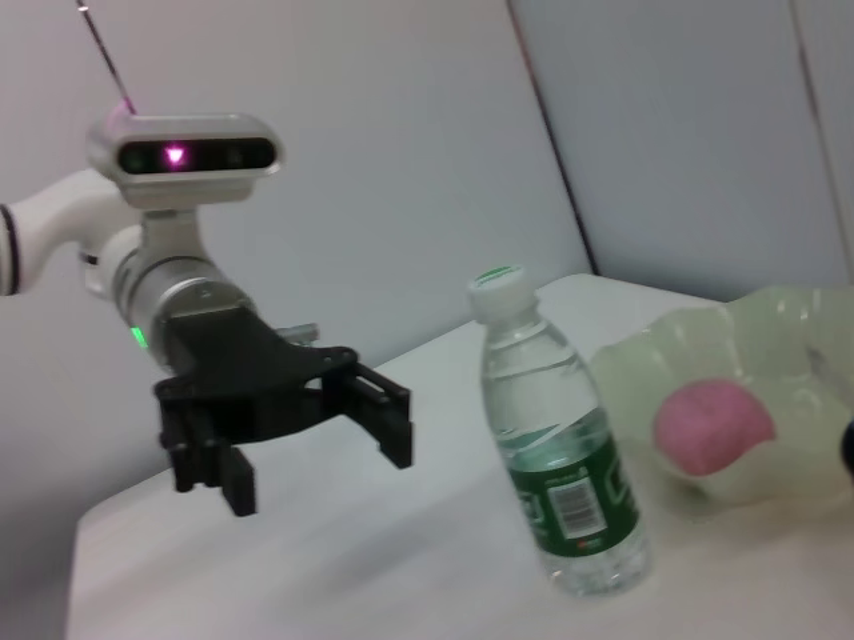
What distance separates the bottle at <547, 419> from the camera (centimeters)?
It's roughly 39.3cm from the lens.
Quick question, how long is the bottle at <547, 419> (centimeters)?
It's 17.8cm long.
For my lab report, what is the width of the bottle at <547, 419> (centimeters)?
That'd be about 5.5cm.
